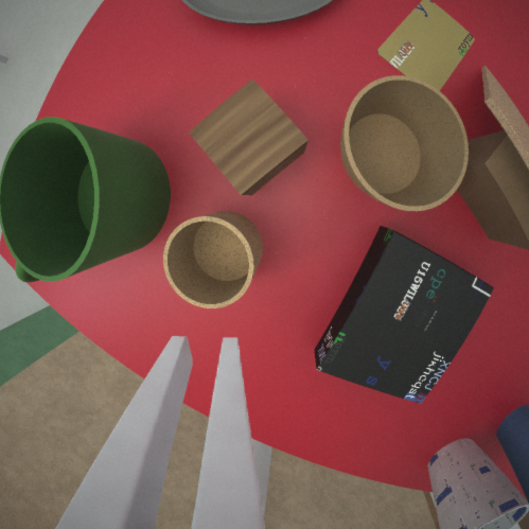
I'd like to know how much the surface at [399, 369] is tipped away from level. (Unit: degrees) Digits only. 0
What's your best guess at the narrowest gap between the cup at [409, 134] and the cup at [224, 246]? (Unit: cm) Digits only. 6.4
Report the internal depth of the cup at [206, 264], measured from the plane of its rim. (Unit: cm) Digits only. 4.4
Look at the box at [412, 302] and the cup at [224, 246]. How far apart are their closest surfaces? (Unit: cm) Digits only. 6.4
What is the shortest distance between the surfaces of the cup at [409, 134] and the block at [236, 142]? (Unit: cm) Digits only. 1.8
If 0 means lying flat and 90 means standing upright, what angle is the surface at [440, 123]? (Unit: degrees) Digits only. 83
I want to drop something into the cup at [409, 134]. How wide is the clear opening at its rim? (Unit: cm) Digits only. 6.8
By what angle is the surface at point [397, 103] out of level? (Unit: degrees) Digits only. 81
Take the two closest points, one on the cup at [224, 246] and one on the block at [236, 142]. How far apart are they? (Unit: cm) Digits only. 1.5
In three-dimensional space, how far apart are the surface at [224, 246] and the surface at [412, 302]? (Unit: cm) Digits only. 12.9
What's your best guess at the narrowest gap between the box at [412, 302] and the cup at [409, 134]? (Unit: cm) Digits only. 1.5
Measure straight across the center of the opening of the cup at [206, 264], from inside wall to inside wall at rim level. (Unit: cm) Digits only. 4.5
